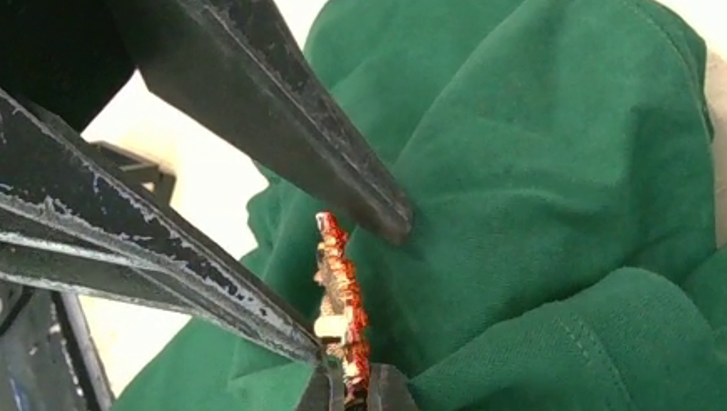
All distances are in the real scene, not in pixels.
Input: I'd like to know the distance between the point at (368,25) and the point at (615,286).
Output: 20.8 cm
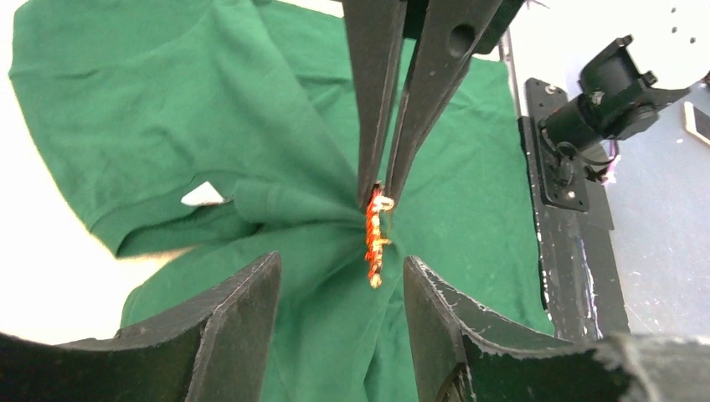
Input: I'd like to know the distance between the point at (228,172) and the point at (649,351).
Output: 28.7 cm
